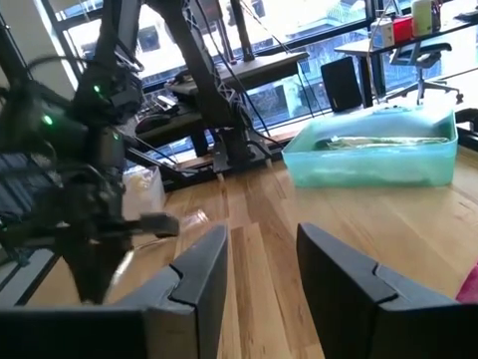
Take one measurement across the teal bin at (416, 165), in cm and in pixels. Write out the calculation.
Physical span ≈ 26.1 cm
Edges: (286, 146), (456, 145)
Span in the image = sqrt((456 - 286)^2 + (146 - 145)^2) = 170 px
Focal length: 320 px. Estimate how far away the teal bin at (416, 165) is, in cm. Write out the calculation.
Depth = focal length * physical span / span in the image = 320 * 26.1 / 170 = 49.1 cm
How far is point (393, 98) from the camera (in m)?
3.460
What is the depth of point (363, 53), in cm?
226.4
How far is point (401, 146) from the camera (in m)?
0.452
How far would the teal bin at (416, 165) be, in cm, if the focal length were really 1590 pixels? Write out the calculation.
Depth = focal length * physical span / span in the image = 1590 * 26.1 / 170 = 244.1 cm
